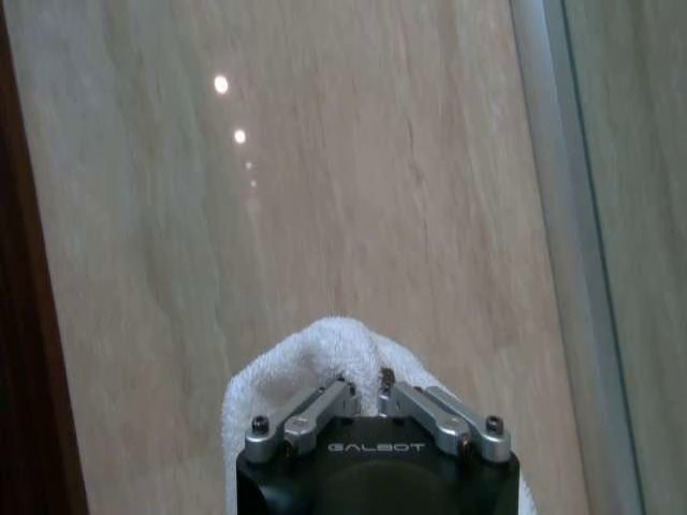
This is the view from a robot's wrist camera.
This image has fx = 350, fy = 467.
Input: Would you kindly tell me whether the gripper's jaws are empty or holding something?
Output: Holding something
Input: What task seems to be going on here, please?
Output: The robot seems to be holding a cloth, perhaps to wipe the surface.
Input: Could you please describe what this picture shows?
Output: A black and silver robot gripper marked GALBOT holds a white towel in front of a smooth, beige wood-grain or stone-like surface, with a metal strip on the right and a dark brown edge on the left.
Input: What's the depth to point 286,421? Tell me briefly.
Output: 13.3 centimetres from the camera.
